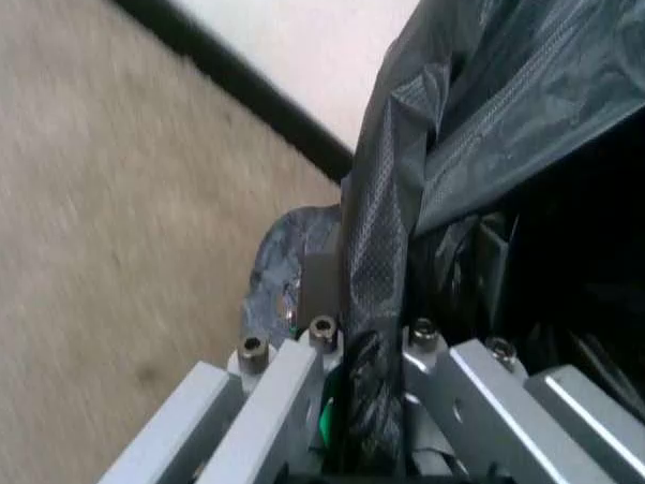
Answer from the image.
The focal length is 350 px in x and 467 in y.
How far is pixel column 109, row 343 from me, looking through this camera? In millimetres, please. The depth is 302 millimetres.
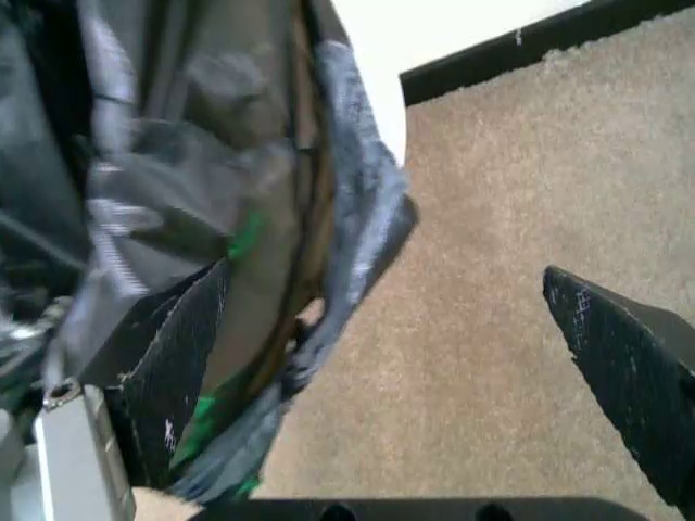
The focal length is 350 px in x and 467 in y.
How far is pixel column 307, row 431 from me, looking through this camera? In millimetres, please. The depth is 489 millimetres.
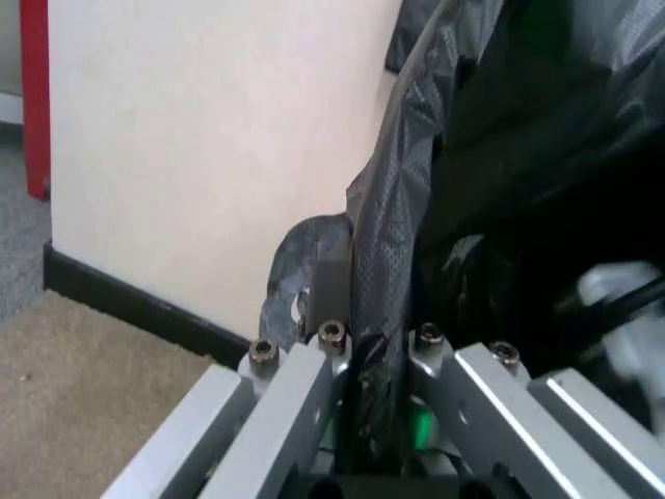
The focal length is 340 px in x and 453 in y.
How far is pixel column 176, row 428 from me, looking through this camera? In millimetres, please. The depth is 67 millimetres.
